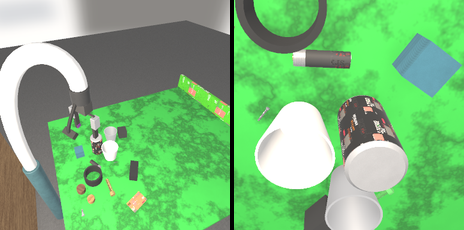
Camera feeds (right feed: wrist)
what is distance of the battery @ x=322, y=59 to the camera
0.324 m
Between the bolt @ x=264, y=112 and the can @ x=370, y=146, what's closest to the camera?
the can
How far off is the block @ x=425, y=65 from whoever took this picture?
0.313 m
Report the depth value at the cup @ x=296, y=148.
0.378 m
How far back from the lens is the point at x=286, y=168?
0.343 m
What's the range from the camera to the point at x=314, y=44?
0.336 m
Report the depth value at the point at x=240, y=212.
0.453 m
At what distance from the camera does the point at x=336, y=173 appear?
0.411 m
